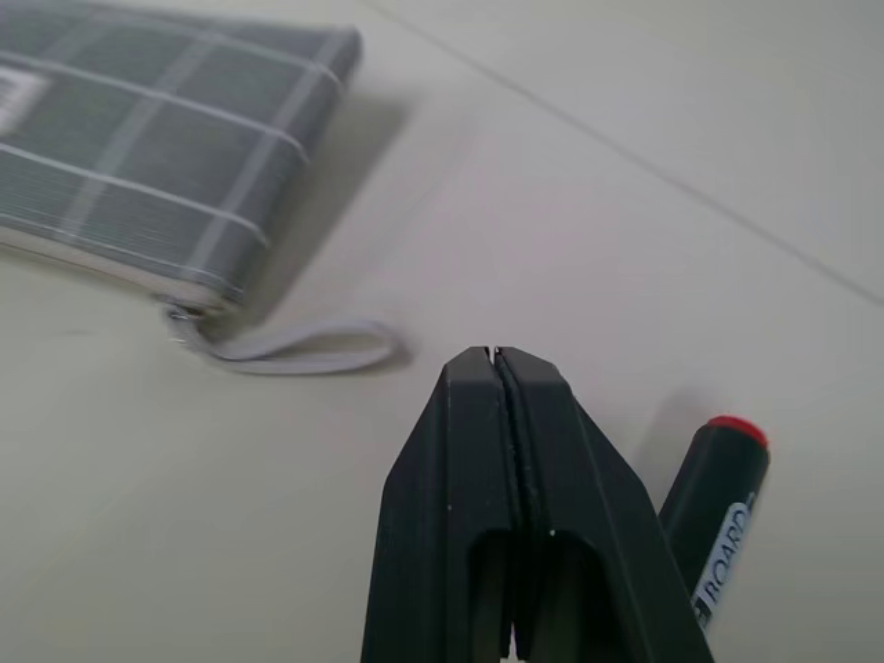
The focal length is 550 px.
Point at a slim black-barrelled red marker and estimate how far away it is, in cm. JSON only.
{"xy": [718, 518], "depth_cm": 13.4}
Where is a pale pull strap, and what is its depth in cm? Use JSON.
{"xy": [297, 347], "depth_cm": 16.1}
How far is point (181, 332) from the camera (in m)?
0.157
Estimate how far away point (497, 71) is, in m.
0.268
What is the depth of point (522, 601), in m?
0.062
